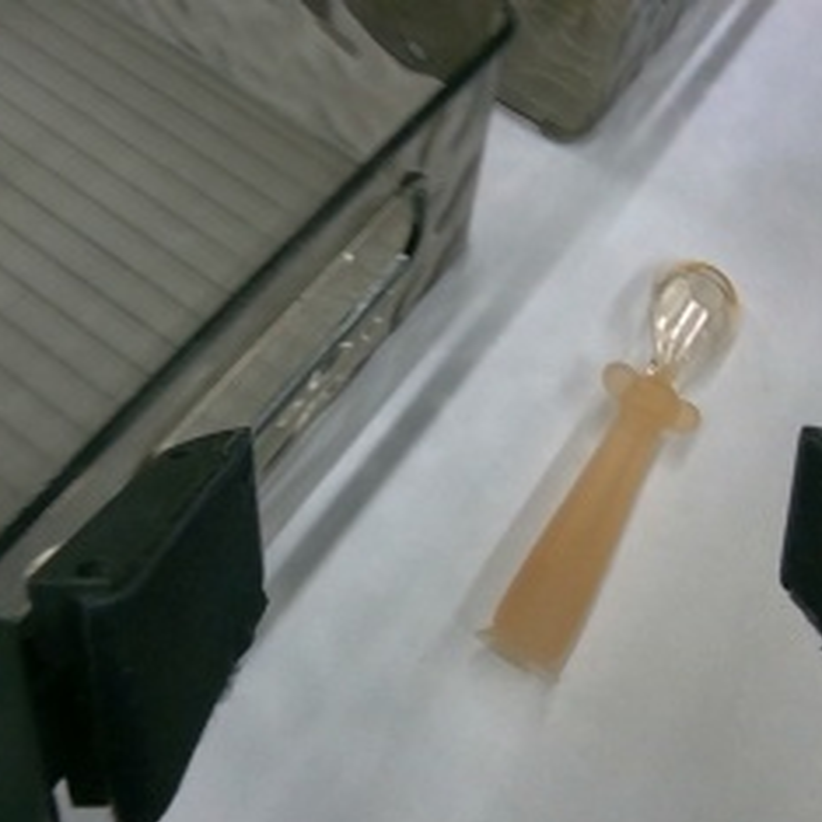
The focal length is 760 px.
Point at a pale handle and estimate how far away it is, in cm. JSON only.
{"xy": [543, 603], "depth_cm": 17.3}
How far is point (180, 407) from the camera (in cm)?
12.4
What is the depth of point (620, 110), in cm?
24.8
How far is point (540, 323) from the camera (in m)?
0.214
